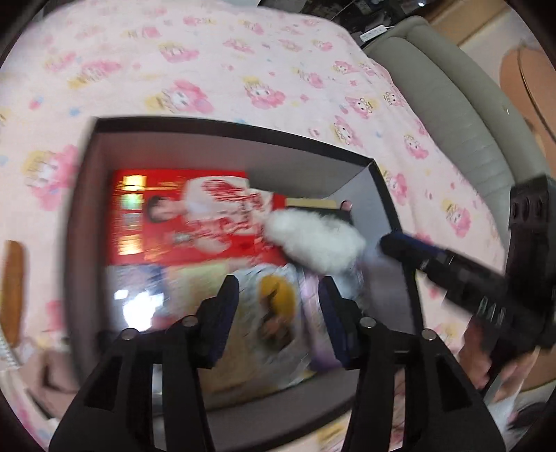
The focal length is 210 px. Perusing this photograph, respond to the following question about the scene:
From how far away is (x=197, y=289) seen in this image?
0.15 m

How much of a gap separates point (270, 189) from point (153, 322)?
0.19 metres

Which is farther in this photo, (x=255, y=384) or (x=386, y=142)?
(x=386, y=142)

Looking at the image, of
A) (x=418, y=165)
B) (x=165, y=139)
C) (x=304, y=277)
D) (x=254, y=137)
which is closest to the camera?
(x=165, y=139)

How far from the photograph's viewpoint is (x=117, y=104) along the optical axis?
192 millimetres

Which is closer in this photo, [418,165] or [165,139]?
[165,139]

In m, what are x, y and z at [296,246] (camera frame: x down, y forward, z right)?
(0.017, 0.194, 0.018)

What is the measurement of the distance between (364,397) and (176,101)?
34.4cm

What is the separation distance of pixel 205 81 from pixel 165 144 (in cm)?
22.0

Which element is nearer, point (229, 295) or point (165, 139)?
point (229, 295)

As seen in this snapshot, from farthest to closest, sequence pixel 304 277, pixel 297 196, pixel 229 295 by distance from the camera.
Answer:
pixel 297 196 → pixel 304 277 → pixel 229 295

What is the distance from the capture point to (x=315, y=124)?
361 mm

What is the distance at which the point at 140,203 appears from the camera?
0.506 ft

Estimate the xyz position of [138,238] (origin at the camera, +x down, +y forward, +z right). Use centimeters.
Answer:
(0.9, 14.6, -11.1)

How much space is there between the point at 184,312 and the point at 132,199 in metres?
0.10

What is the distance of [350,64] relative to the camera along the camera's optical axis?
1.743ft

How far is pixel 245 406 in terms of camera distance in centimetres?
13.9

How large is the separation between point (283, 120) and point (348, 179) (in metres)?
0.16

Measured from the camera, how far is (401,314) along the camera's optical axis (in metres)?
0.20

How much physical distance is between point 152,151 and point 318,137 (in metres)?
0.29

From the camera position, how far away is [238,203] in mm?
198

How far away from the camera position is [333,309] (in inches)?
3.59

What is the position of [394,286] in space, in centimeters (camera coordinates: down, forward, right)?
(6.8, 21.4, 13.7)
